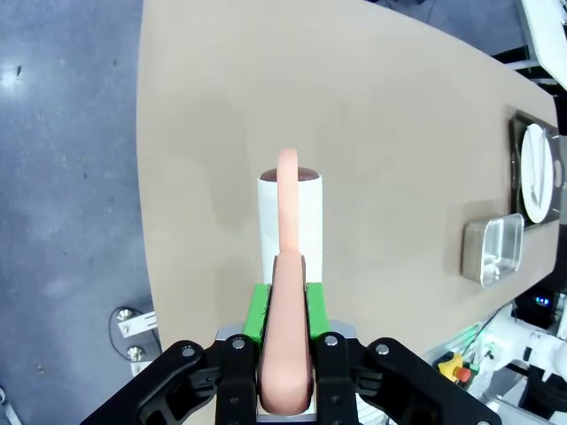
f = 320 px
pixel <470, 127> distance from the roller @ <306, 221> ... 50.7 cm
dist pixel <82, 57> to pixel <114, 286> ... 90.3 cm
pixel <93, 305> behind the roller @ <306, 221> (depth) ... 87.8 cm
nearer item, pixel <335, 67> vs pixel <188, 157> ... pixel <188, 157>
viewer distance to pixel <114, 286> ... 110.7 cm
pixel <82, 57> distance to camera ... 96.1 cm
